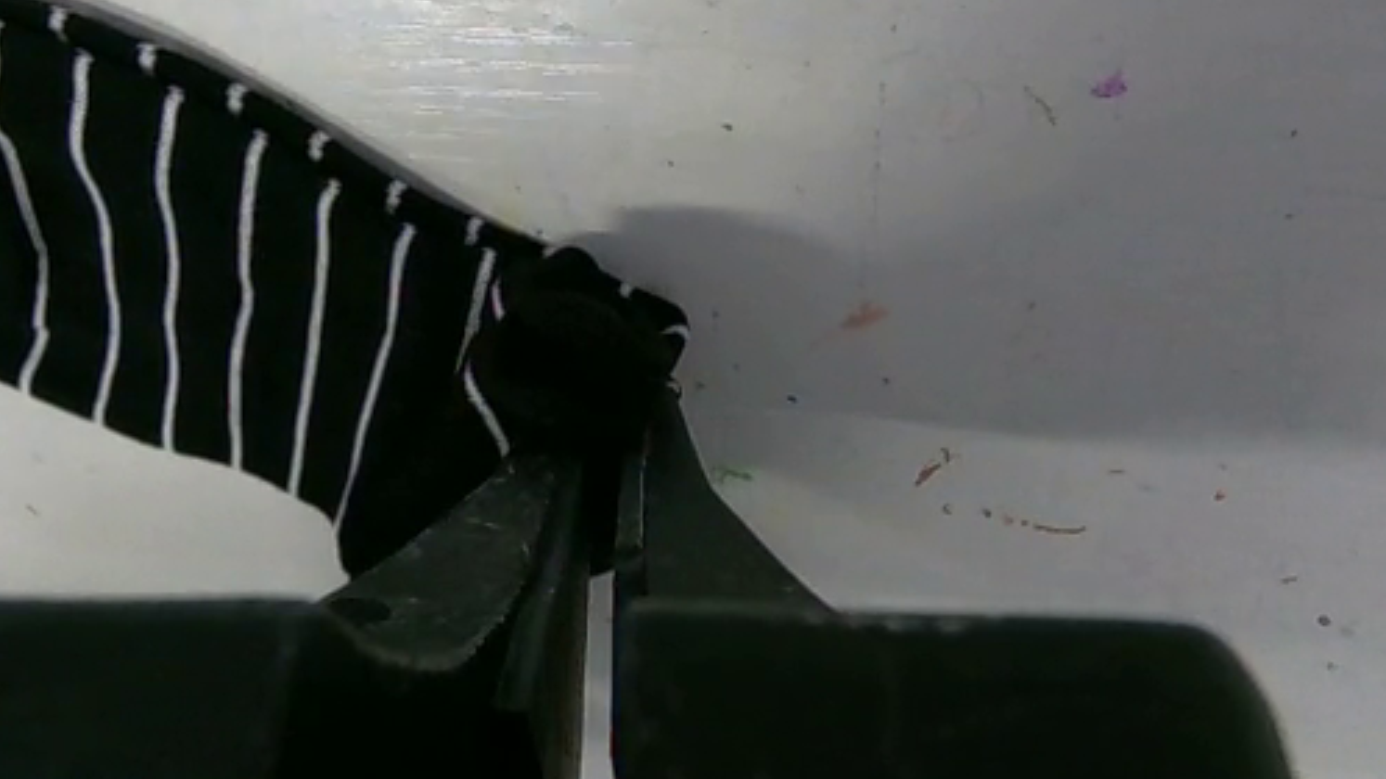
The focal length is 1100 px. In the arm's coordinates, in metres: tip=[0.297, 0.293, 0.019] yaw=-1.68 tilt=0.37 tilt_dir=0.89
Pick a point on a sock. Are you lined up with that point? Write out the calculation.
Sock: pixel (70, 204)
Going straight down, the gripper lands at: (633, 373)
Offset right in the image ≈ -0.085 m
Offset up in the image ≈ 0.015 m
Image right, in the arm's axes = (cos(yaw), sin(yaw)) = (cos(-1.68), sin(-1.68)) = (-0.109, -0.994)
Image up, in the arm's axes = (-sin(yaw), cos(yaw)) = (0.994, -0.109)
Move = offset right × image right + offset up × image up = -0.085 × (-0.109, -0.994) + 0.015 × (0.994, -0.109) = (0.024, 0.083) m
Target = tip + move = (0.297, 0.293) + (0.024, 0.083) = (0.321, 0.376) m
Length of the move = √(0.024² + 0.083²) = 0.086 m
Lined up (within 0.02 m)? 0.086 ≥ 0.02, so no
